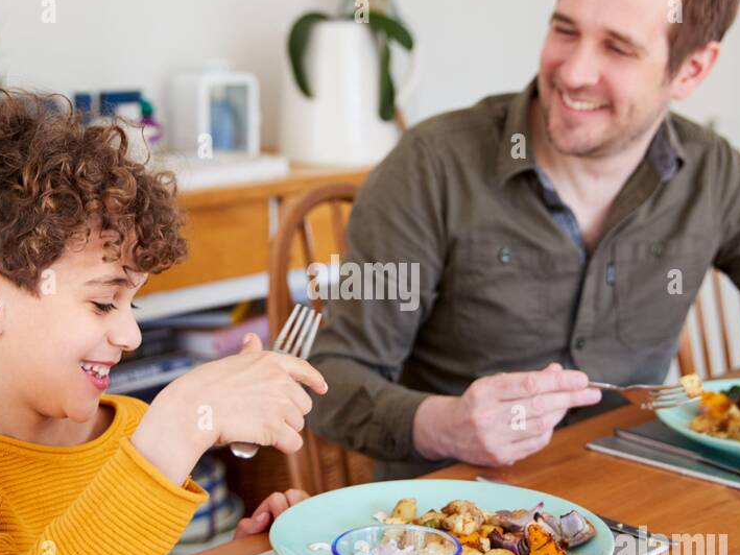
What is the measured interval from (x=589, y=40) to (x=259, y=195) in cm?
103

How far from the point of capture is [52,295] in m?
1.13

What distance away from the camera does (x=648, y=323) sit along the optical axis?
6.21 feet

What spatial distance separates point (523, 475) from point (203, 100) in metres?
1.69

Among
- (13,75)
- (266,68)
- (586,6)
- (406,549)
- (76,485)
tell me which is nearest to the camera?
(406,549)

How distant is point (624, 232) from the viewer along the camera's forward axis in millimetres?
1852

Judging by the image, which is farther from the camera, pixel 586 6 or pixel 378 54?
pixel 378 54

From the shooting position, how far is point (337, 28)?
3.03 m

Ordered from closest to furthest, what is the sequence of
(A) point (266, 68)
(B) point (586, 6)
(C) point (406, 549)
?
(C) point (406, 549)
(B) point (586, 6)
(A) point (266, 68)

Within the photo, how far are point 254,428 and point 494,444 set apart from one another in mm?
412

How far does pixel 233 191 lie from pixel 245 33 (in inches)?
29.2

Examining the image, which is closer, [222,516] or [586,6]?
[586,6]

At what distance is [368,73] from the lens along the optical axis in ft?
10.1

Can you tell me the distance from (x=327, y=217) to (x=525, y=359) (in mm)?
1115

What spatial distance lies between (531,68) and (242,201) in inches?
58.9

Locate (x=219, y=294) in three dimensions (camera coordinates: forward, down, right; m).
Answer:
(2.68, 0.03, -0.30)

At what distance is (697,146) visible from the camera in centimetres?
194

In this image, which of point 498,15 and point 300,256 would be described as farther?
point 498,15

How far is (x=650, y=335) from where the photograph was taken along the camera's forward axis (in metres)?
1.90

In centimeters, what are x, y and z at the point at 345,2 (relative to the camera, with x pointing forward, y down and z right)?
(317, -64, -6)

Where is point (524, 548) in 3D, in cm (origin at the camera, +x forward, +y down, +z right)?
(107, 22, 12)

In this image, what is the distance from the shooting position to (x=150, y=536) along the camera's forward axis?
0.93 m

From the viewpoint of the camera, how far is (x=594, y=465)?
1.42 metres
